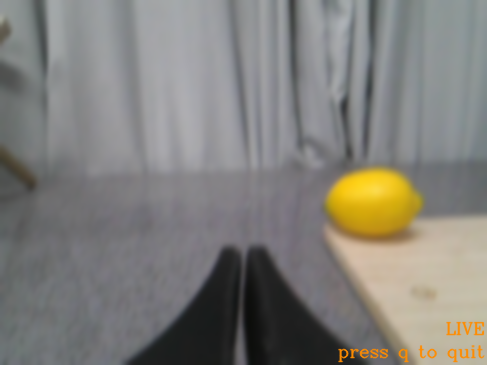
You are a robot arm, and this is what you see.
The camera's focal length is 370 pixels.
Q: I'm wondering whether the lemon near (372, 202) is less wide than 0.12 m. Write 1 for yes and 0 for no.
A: 1
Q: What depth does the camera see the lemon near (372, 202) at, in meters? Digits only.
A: 0.351
